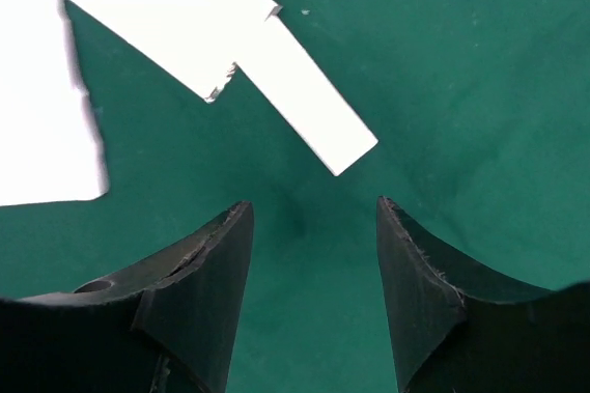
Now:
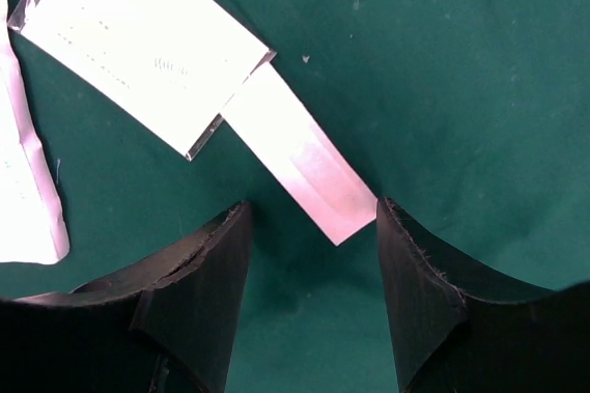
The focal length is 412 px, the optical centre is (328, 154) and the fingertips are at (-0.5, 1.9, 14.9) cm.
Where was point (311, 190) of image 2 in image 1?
[314, 126]
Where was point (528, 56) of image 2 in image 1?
[485, 4]
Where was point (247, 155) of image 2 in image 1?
[258, 96]
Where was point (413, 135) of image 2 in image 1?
[396, 75]
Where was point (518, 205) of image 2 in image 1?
[488, 132]
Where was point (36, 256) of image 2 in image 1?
[78, 195]
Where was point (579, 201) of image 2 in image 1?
[538, 124]
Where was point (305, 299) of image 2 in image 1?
[312, 223]
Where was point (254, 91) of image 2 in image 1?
[264, 39]
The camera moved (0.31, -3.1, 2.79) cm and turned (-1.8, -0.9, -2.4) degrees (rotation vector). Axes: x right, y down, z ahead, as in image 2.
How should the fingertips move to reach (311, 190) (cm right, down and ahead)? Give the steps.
Match in image 1: (314, 126)
Lens distortion: small
Without the rotation = (314, 126) rotated by (1.8, 0.9, 2.4) degrees = (322, 113)
Parallax in y = 113 - 190 = -77 px
Pixels from centre = 113 - 154 = -41 px
Depth = (focal length · move down - pixels from centre · move ahead) / parallax = (412 · (-3.1) - (-41) · 2.79) / (-77) = (-1277.2 - (-114.39)) / (-77) = -1162.81 / (-77) = 15.1 cm
Right of the camera = (x - centre x) · depth / focal length = (311 - 328) · 15.1 / 412 = -0.6 cm
Down from the camera = (y - centre y) · depth / focal length = (190 - 154) · 15.1 / 412 = 1.3 cm
From the fingertips = (right, down, depth) - fingertips = (-0.6, 1.3, 15.1) - (-0.5, 1.9, 14.9) = (-0.1, -0.6, 0.2) cm
Between the fingers? maybe
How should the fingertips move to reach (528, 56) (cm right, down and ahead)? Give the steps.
Match in image 1: (485, 4)
Lens distortion: small
Without the rotation = (485, 4) rotated by (1.8, 0.9, 2.4) degrees = (501, -5)
Parallax in y = -5 - 56 = -61 px
Pixels from centre = -5 - 154 = -159 px
Depth = (focal length · move down - pixels from centre · move ahead) / parallax = (412 · (-3.1) - (-159) · 2.79) / (-61) = (-1277.2 - (-443.61)) / (-61) = -833.59 / (-61) = 13.7 cm
Right of the camera = (x - centre x) · depth / focal length = (528 - 328) · 13.7 / 412 = 6.7 cm
Down from the camera = (y - centre y) · depth / focal length = (56 - 154) · 13.7 / 412 = -3.3 cm
From the fingertips = (right, down, depth) - fingertips = (6.7, -3.3, 13.7) - (-0.5, 1.9, 14.9) = (7.2, -5.2, -1.2) cm
Between the fingers? no
